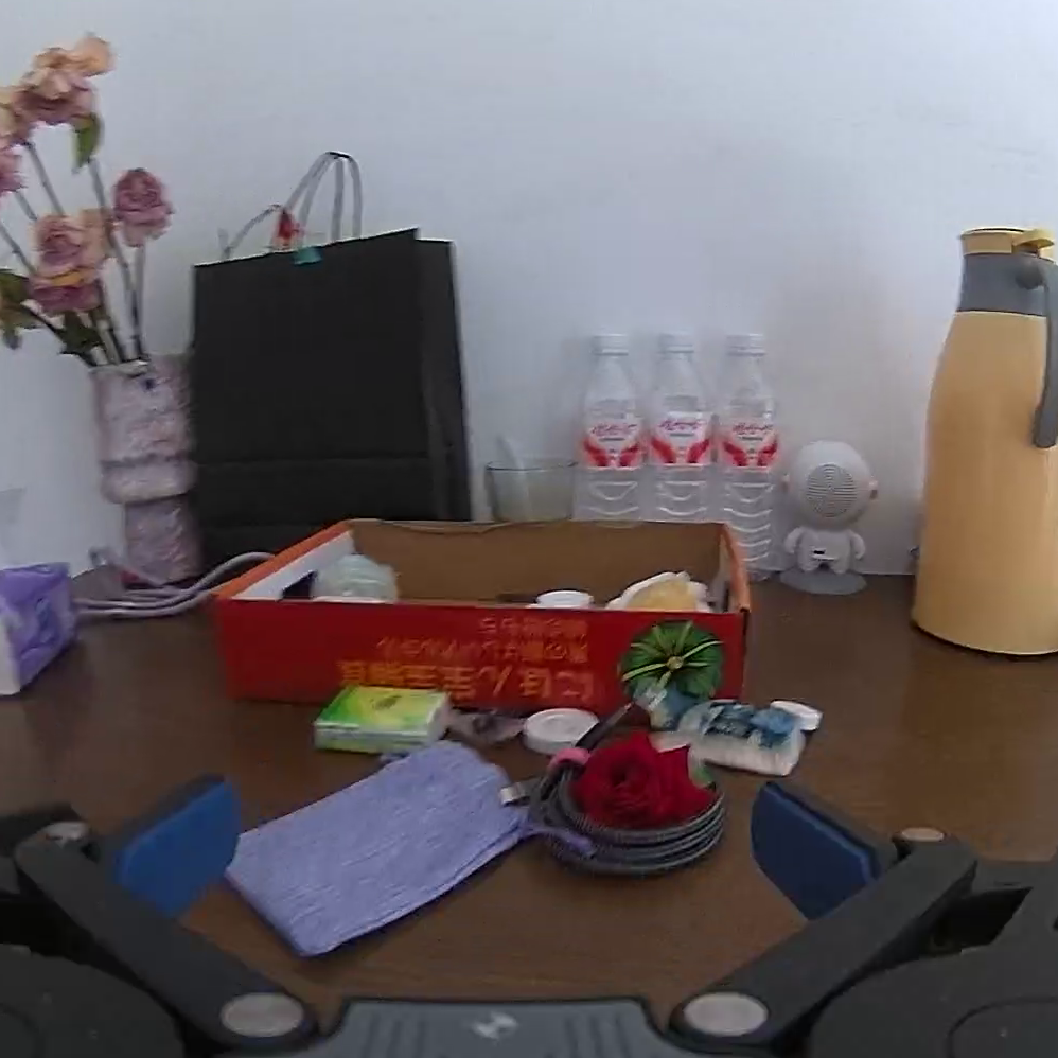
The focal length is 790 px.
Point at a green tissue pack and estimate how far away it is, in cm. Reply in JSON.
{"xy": [383, 717], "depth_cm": 42.5}
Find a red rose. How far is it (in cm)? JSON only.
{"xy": [638, 782], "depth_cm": 32.6}
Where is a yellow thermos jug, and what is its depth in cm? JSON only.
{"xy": [1010, 446], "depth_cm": 45.8}
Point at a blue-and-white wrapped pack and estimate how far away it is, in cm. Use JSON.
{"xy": [745, 734], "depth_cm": 39.1}
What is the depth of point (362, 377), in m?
0.67
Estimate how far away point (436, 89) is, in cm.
67.6
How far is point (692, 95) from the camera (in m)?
0.63
